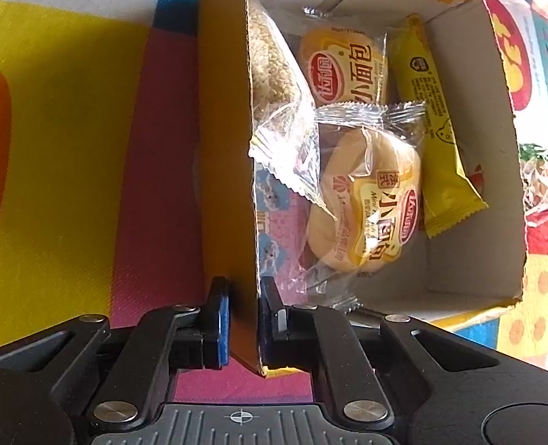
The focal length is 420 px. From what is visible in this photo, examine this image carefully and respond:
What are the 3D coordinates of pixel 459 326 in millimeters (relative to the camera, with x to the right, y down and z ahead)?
(91, 52, 190)

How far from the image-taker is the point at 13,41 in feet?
0.557

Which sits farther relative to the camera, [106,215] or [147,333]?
[106,215]

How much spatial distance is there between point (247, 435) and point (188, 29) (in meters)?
0.210

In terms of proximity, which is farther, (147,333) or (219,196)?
(219,196)

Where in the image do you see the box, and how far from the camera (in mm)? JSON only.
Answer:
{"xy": [227, 164], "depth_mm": 151}

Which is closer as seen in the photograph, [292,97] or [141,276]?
[292,97]

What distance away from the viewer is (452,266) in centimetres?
24.0

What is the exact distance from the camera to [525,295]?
1.097 ft

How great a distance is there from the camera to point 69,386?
2.60 inches

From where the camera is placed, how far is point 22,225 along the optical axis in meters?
0.170

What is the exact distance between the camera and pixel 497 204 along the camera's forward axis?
21.4cm

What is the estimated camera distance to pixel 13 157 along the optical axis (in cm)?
16.9

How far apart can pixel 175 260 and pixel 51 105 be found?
9.7 cm

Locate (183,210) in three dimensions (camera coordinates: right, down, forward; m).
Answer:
(-0.044, -0.005, 0.205)

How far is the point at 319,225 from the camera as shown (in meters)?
0.190

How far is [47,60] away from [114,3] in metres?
0.049

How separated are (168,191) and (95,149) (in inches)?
1.61
